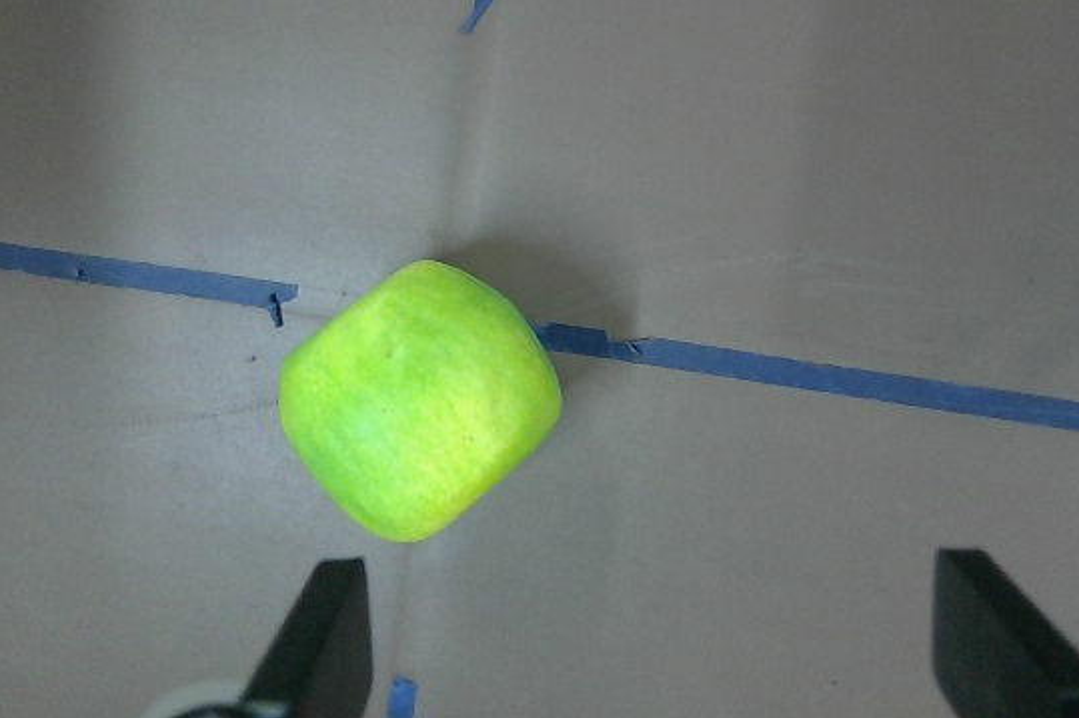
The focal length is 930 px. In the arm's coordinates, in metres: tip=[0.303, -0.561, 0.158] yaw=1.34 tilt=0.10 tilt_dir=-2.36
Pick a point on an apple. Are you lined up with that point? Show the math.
Apple: at (419, 399)
Where the gripper would land: (654, 379)
Offset right in the picture ≈ -0.065 m
Offset up in the picture ≈ 0.009 m (as if seen from straight overhead; perspective puts the point's pixel below the landing spot)
Picture right, in the arm's axes = (cos(yaw), sin(yaw)) = (cos(1.34), sin(1.34)) = (0.229, 0.973)
Picture up, in the arm's axes = (-sin(yaw), cos(yaw)) = (-0.973, 0.229)
Move = offset right × picture right + offset up × picture up = -0.065 × (0.229, 0.973) + 0.009 × (-0.973, 0.229) = (-0.024, -0.061) m
New position = tip + move = (0.303, -0.561) + (-0.024, -0.061) = (0.279, -0.622) m
Distance to move = √((-0.024)² + (-0.061)²) = 0.066 m
Lined up (within 0.02 m)? 0.066 ≥ 0.02, so no
